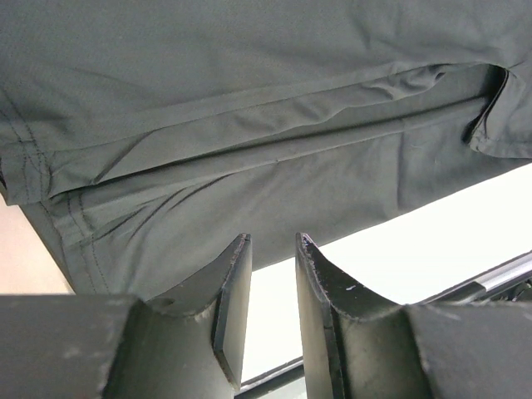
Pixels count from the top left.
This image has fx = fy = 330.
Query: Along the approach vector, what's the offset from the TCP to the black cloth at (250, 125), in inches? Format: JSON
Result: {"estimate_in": 3.9}
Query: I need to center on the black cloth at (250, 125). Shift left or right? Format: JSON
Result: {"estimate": "left"}
